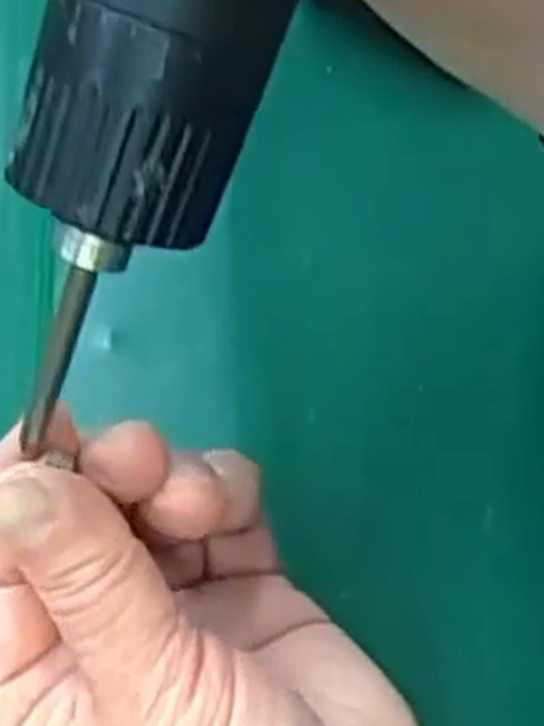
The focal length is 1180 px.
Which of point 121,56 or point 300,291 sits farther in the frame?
point 300,291

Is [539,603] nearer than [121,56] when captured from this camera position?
No

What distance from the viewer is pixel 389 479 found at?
331mm

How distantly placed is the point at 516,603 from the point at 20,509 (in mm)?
171

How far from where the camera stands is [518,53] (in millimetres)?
218

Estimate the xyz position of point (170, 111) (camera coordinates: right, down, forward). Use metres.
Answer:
(-0.014, -0.035, 0.166)

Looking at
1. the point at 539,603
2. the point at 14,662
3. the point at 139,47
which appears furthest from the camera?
the point at 539,603

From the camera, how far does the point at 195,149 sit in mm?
171

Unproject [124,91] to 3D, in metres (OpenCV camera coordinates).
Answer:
(-0.021, -0.038, 0.164)

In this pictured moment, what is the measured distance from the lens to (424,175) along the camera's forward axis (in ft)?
1.07

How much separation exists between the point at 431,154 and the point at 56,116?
173 millimetres

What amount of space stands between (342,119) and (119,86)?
165mm

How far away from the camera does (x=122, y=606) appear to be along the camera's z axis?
199 mm

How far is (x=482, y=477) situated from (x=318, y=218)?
0.09m

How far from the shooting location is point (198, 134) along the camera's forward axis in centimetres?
17.0

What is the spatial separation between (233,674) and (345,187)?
16.7 centimetres

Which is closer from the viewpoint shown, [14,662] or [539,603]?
[14,662]

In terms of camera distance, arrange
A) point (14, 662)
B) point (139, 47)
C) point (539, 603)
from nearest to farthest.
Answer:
point (139, 47) < point (14, 662) < point (539, 603)

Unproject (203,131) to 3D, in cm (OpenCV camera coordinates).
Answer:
(-1.0, -3.3, 17.0)

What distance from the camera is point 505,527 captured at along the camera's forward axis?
12.89 inches

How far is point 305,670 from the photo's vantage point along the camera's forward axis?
22.9 cm

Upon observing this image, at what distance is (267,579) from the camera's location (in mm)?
245
